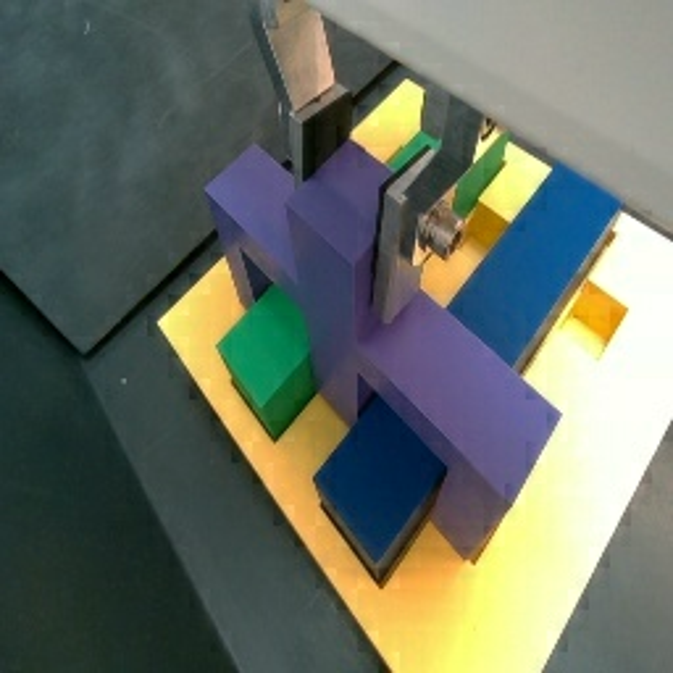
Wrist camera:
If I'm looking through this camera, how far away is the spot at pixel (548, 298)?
8 inches
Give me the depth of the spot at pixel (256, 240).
7 inches
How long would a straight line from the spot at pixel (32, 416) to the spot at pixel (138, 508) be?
3 inches
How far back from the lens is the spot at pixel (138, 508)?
10 inches
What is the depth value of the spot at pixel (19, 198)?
11 inches
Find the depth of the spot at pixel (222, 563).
9 inches
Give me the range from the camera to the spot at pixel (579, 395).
8 inches
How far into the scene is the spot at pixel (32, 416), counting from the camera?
9 inches
